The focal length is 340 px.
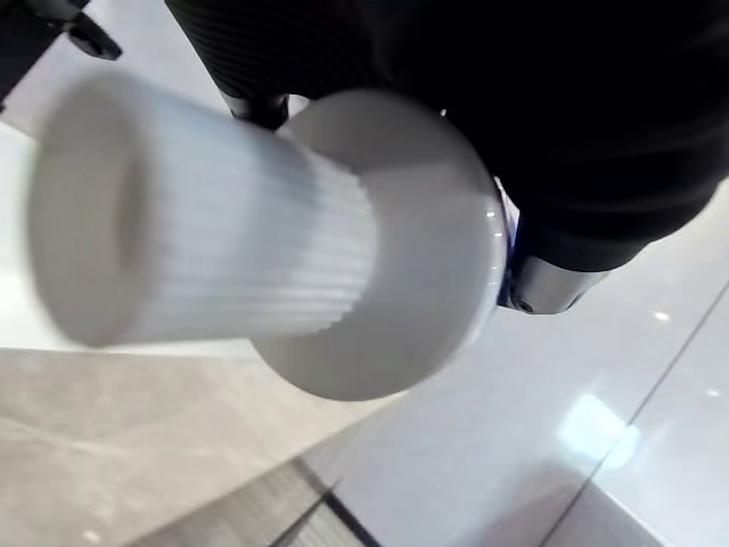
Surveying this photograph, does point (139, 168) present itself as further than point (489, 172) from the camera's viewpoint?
No

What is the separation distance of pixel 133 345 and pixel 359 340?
39 mm

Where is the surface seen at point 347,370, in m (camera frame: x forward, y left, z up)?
(0.076, 0.006, -0.019)

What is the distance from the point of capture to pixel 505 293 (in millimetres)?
95

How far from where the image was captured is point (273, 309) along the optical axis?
0.062 meters

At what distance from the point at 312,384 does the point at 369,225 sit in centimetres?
4.0

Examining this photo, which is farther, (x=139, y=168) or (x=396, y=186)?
(x=396, y=186)

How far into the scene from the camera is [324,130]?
0.222 feet

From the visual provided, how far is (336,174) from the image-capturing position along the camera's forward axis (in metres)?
0.062

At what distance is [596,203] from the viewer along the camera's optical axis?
5.6cm

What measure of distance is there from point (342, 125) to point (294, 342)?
0.149 ft

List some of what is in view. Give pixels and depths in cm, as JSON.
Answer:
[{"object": "white ribbed cap", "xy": [206, 228], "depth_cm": 4.8}]

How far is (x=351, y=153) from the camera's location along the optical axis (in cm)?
6.7

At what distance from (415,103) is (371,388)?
0.058m

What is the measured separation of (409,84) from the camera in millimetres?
60

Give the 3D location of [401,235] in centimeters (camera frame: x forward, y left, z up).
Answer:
(6.7, -0.5, 1.0)

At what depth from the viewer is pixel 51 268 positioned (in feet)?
0.159
